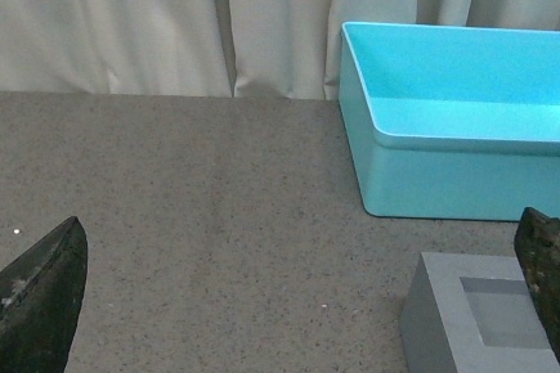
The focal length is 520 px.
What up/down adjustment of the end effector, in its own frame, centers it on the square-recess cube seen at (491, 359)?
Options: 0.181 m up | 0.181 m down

0.181 m down

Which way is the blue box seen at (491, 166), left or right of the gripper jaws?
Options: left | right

right

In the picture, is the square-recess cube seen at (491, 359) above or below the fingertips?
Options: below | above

below

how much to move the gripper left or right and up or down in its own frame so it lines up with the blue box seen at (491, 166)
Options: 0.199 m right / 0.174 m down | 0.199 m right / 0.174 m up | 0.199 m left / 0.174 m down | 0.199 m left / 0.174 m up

0.199 m right / 0.174 m down

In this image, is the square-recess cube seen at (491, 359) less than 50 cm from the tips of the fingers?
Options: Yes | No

Yes

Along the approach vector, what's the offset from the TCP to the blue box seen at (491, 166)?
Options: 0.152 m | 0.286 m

0.286 m

